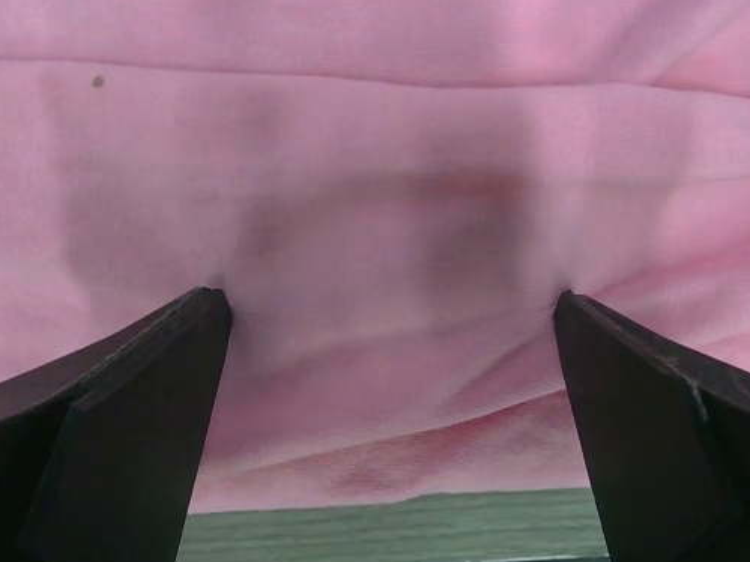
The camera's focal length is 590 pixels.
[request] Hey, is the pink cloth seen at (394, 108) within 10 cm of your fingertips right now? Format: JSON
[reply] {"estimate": true}
